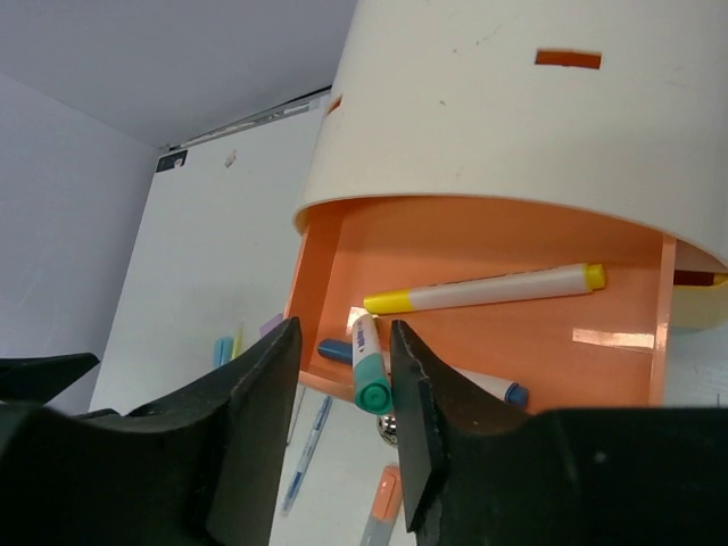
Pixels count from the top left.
Prompt: farther from camera: the spot at pixel (197,276) or the spot at pixel (612,246)?
Response: The spot at pixel (197,276)

Prompt: In terms of depth, which comes first from the camera: the spot at pixel (478,32) or the spot at pixel (116,298)?
Response: The spot at pixel (478,32)

Prompt: The spot at pixel (89,342): more than 130cm from the lens or not?
Response: No

Prompt: What's the distance between the spot at pixel (197,276) and the spot at pixel (612,246), in centimeters?
Response: 64.2cm

Prompt: I need to know: is the spot at pixel (313,79) nearer the camera than the spot at pixel (38,329) is?
Response: Yes

